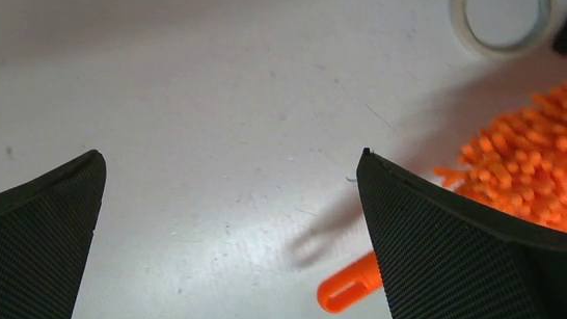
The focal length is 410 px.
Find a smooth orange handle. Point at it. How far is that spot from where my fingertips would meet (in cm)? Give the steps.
Where the fingertips would meet: pixel (230, 160), depth ≈ 14.9 cm
Smooth orange handle: pixel (349, 286), depth ≈ 30.0 cm
Forward = object depth - fingertip depth = 30.0 - 14.9 = 15.1 cm
Right of the fingertips ≈ 8.6 cm
Down from the fingertips ≈ 11.1 cm
Total distance = sqrt(forward^2 + right^2 + down^2) = sqrt(15.1^2 + 8.6^2 + 11.1^2) = 20.6 cm
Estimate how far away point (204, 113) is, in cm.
33.1
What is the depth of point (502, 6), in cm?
35.5
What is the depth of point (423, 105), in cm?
35.1
